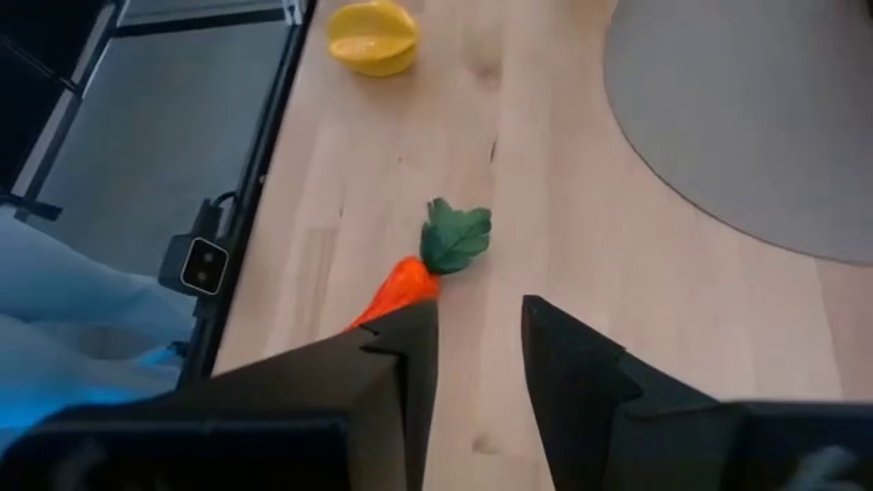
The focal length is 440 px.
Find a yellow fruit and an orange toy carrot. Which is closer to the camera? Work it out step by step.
Yellow fruit: pixel (371, 27), depth ≈ 42.7 cm
Orange toy carrot: pixel (456, 231), depth ≈ 33.5 cm
Compare the depths: 33.5 < 42.7
Closer to the camera: orange toy carrot
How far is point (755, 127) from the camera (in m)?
0.355
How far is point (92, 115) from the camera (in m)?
1.859
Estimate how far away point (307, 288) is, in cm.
39.2
